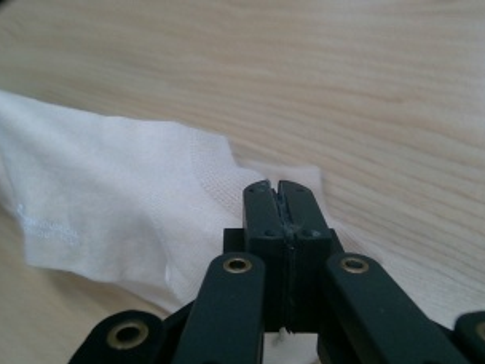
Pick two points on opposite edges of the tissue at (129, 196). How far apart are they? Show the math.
Actual size ≈ 7.3 cm
Endpoints: (105, 282), (150, 122)
Apparent size = sqrt((150 - 105)^2 + (282 - 122)^2) = 166 px
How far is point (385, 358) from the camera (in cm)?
4.8
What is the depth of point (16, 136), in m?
0.15
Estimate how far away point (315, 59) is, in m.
0.22
